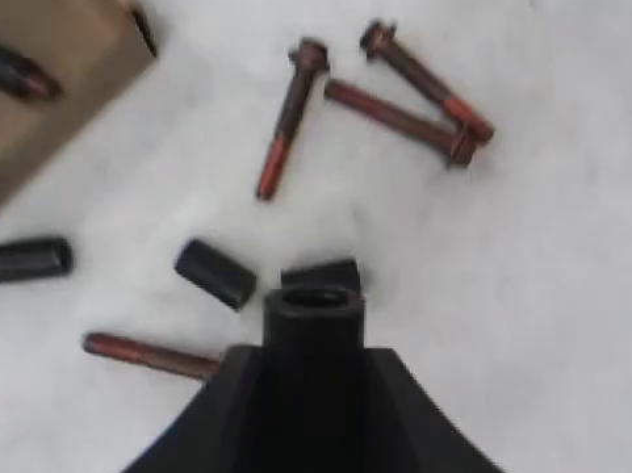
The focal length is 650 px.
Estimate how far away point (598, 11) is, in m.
0.32
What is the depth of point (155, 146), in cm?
31.0
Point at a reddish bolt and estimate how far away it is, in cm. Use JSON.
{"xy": [459, 147], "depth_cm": 29.2}
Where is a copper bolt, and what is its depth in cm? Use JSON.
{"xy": [109, 346], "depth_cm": 28.7}
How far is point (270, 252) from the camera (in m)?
0.30
